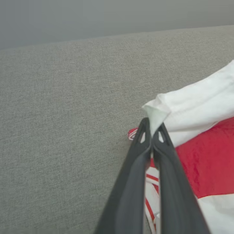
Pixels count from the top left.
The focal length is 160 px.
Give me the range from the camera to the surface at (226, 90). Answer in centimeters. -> 11.9 cm.
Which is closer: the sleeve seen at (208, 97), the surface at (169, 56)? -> The sleeve seen at (208, 97).
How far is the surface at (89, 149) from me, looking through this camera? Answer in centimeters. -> 21.5 cm.
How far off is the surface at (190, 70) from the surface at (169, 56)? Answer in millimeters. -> 51 mm.
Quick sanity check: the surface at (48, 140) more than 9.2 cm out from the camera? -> Yes.
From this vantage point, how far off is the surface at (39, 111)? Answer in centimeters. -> 24.5 cm.
